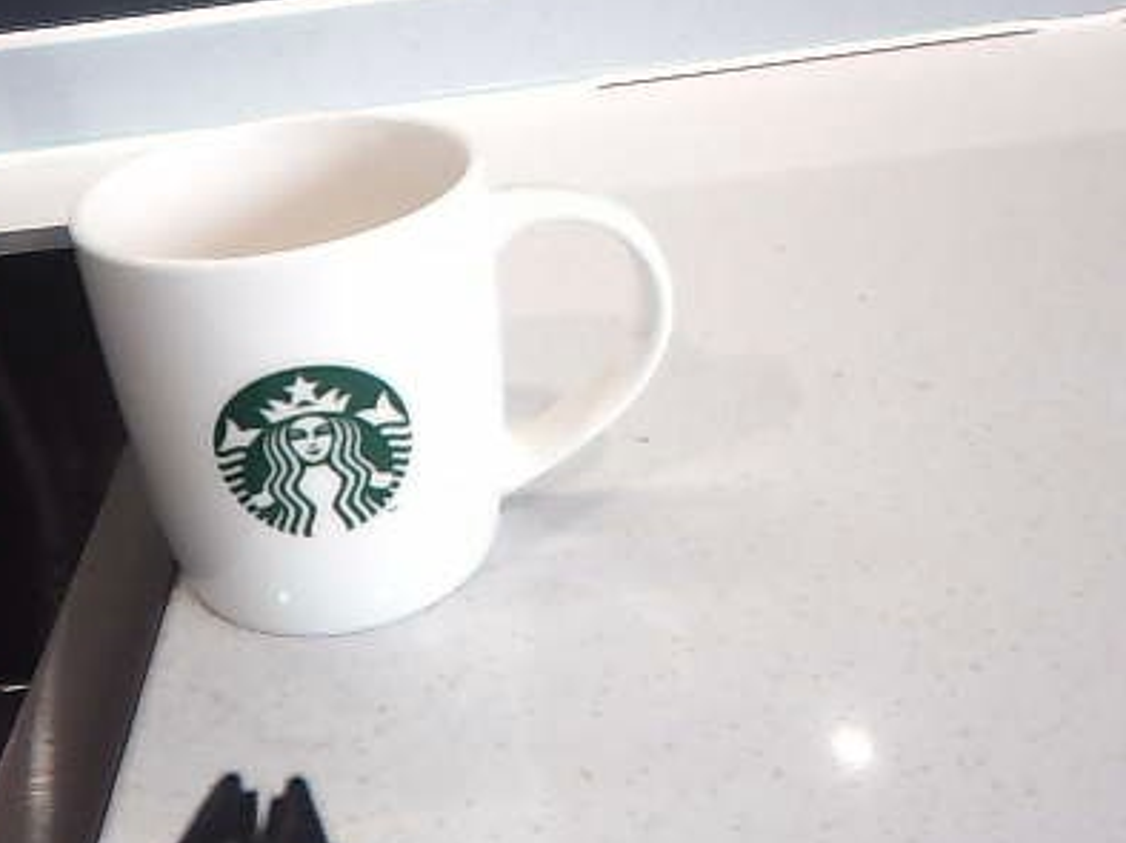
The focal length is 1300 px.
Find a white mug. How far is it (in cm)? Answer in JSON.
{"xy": [290, 275], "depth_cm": 23.5}
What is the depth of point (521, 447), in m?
0.305
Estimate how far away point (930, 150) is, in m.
0.467
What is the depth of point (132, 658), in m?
0.274
